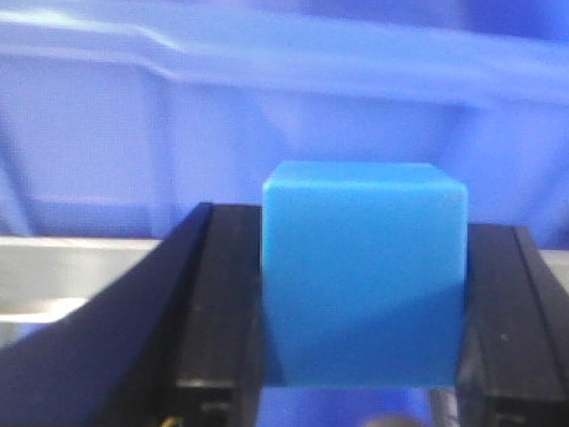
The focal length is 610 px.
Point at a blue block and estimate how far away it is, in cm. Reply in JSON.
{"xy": [365, 238], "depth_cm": 9.9}
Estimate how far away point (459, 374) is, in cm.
9.9
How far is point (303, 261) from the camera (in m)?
0.099
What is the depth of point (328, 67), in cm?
22.3
